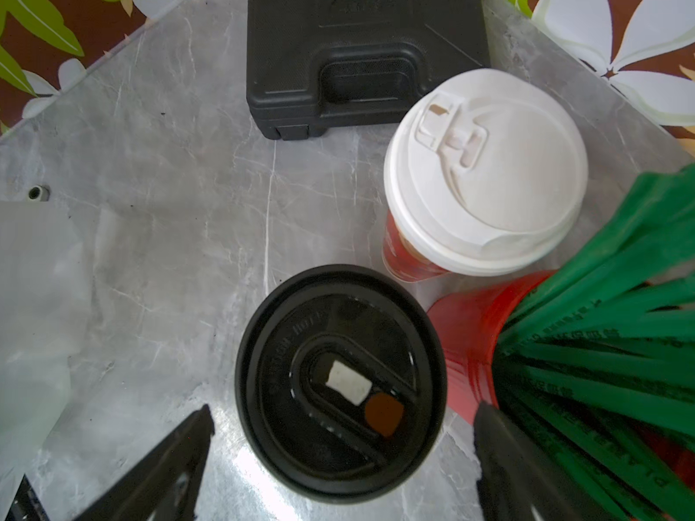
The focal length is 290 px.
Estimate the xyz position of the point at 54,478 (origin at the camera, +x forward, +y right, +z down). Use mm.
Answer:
(267, -280, 194)

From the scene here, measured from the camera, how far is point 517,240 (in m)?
0.125

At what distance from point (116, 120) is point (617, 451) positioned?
50.6 cm

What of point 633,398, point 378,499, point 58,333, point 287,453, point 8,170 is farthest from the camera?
point 8,170

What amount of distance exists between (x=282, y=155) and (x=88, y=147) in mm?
228

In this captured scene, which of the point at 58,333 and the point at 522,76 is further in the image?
the point at 522,76

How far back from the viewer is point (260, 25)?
27.9cm

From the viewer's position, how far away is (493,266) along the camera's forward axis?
0.131 meters

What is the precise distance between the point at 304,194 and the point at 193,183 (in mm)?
125

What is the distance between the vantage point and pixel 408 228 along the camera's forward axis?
137 millimetres

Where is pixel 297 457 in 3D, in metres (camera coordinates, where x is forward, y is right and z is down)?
(0.107, -0.019, 0.068)

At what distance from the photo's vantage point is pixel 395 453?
105 mm

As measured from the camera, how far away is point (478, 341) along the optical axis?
0.154m

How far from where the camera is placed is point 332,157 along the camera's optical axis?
325 millimetres

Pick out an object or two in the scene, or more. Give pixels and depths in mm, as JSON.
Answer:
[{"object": "white lid", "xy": [485, 171], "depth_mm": 130}, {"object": "black lid", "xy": [341, 384], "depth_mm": 113}]

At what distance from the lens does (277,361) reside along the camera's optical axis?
112 mm
